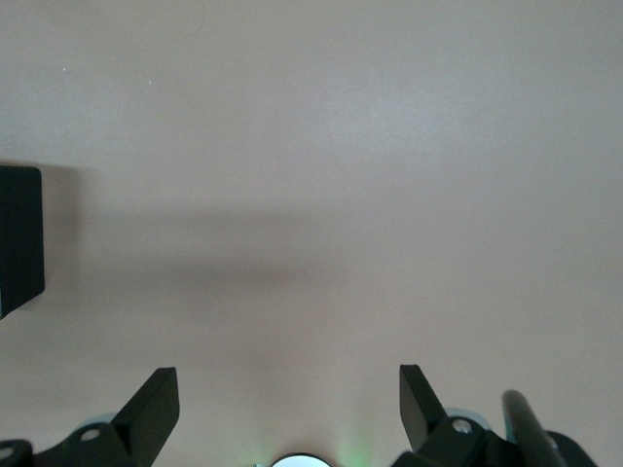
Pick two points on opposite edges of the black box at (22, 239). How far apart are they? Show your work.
Actual size: about 22.2 cm
Endpoints: (22, 166), (22, 305)
Apparent size = 305 - 166 = 139 px
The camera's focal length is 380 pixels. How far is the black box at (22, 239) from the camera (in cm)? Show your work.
Distance from the camera = focal length * actual size / apparent size = 380 * 22.2 / 139 = 60.7 cm
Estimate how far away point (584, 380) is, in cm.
65.9
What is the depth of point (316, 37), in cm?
56.6
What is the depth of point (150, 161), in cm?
61.6
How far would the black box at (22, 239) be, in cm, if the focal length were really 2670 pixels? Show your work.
Distance from the camera = focal length * actual size / apparent size = 2670 * 22.2 / 139 = 426.4 cm
